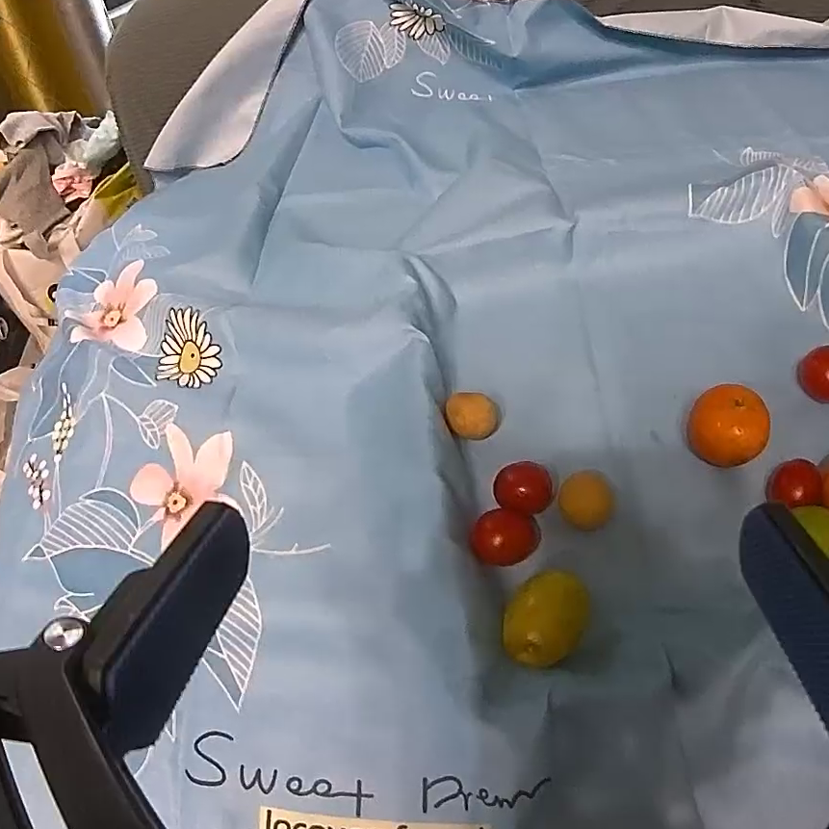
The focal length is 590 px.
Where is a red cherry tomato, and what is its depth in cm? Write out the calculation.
Location: (502, 537)
Edges: (470, 536), (539, 536)
Size in pixels = 539 − 470 = 69 px
Real size ≈ 3.2 cm
Distance from the camera = focal length × real size / size in pixels = 590 × 3.2 / 69 = 27.4 cm
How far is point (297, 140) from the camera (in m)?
0.523
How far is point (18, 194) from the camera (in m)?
0.486
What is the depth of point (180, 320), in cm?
37.3
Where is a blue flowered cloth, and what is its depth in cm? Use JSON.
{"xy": [582, 220], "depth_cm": 38.2}
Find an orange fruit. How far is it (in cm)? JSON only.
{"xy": [727, 425], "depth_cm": 26.9}
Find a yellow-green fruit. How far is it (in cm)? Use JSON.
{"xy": [550, 608], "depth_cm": 22.0}
